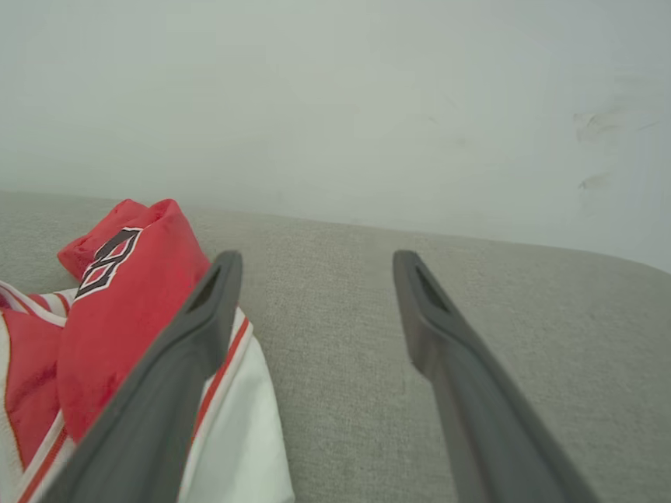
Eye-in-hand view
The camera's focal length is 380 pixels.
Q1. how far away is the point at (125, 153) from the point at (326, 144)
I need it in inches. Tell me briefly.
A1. As the crow flies, the point at (326, 144) to the point at (125, 153) is 13.8 inches.

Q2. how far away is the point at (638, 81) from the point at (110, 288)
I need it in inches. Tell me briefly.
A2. As the crow flies, the point at (110, 288) to the point at (638, 81) is 25.7 inches.

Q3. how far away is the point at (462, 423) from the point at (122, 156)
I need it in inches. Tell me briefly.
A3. As the crow flies, the point at (122, 156) to the point at (462, 423) is 28.0 inches.

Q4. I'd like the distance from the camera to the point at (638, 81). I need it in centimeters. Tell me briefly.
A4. The camera sees the point at (638, 81) at a depth of 50.1 centimeters.

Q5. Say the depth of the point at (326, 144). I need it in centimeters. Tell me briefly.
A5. The point at (326, 144) lies at roughly 58.6 centimeters from the camera.

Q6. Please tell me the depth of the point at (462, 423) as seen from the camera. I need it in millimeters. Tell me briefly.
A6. Relative to the camera, the point at (462, 423) sits at a depth of 68 millimeters.

